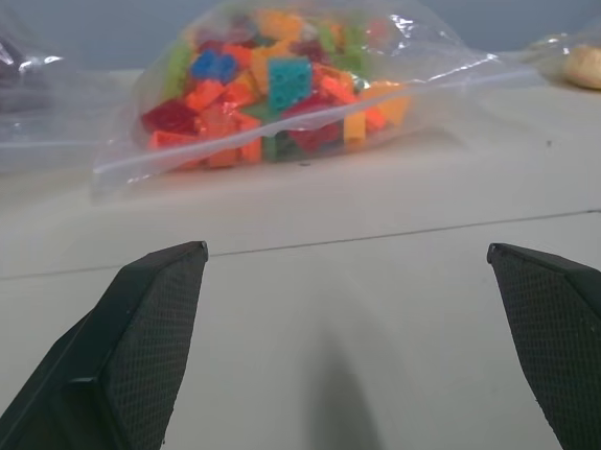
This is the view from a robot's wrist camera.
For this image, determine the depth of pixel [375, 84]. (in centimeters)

29.0

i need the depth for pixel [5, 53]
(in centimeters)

25.9

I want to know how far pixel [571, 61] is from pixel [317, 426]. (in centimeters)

46.4

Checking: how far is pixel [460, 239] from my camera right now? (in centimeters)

20.3

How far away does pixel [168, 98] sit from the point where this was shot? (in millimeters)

270

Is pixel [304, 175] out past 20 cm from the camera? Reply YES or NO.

YES

